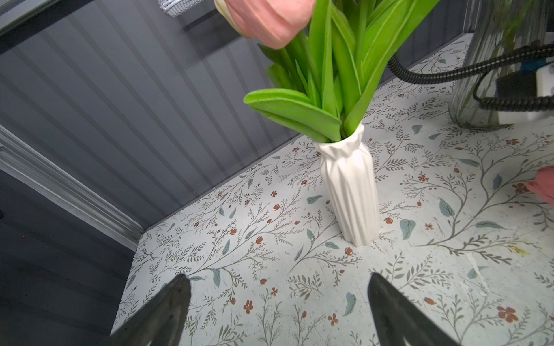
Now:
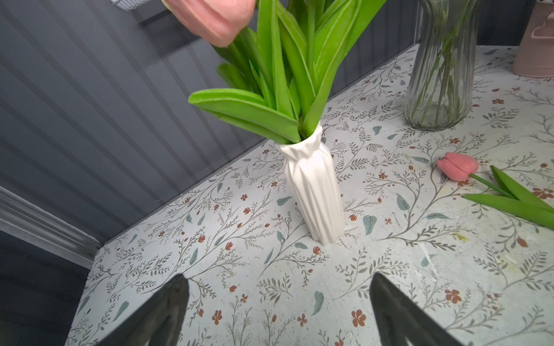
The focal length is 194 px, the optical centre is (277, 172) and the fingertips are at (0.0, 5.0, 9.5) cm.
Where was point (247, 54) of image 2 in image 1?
[295, 54]
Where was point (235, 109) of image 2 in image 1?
[284, 109]
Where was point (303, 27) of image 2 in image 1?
[352, 25]
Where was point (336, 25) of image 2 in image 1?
[388, 20]
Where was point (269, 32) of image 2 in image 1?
[323, 32]
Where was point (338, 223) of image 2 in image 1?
[373, 225]
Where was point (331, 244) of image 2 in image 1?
[365, 246]
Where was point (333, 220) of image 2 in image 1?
[368, 221]
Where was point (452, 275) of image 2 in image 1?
[507, 291]
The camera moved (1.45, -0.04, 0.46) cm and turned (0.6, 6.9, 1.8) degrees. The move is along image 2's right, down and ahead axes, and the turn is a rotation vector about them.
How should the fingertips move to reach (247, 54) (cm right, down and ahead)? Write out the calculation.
In image 1: (295, 54)
Lens distortion: small
Corrected for the turn = (295, 54) rotated by (-0.6, -6.9, -1.8) degrees = (268, 57)
Parallax in x = 268 - 247 = 21 px
Pixels from centre = 268 - 277 = -9 px
Depth = (focal length * move right - pixels from centre * move ahead) / parallax = (194 * 1.45 - (-9) * 0.46) / 21 = (281.3 - (-4.14)) / 21 = 285.44 / 21 = 13.6 cm
Right of the camera ≈ -2.0 cm
Down from the camera ≈ -7.8 cm
From the fingertips = (right, down, depth) - fingertips = (-2.0, -7.8, 13.6) - (0.0, 5.0, 9.5) = (-2.0, -12.8, 4.1) cm
Between the fingers? no
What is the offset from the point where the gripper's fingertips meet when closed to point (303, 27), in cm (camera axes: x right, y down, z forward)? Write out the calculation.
In image 1: (352, 25)
Lens distortion: small
Corrected for the turn = (352, 25) rotated by (-0.6, -6.9, -1.8) degrees = (321, 32)
Parallax in x = 321 - 303 = 18 px
Pixels from centre = 321 - 277 = 44 px
Depth = (focal length * move right - pixels from centre * move ahead) / parallax = (194 * 1.45 - 44 * 0.46) / 18 = (281.3 - 20.24) / 18 = 261.06 / 18 = 14.5 cm
Right of the camera ≈ 1.9 cm
Down from the camera ≈ -10.1 cm
From the fingertips = (right, down, depth) - fingertips = (1.9, -10.1, 14.5) - (0.0, 5.0, 9.5) = (1.9, -15.1, 5.0) cm
Between the fingers? no
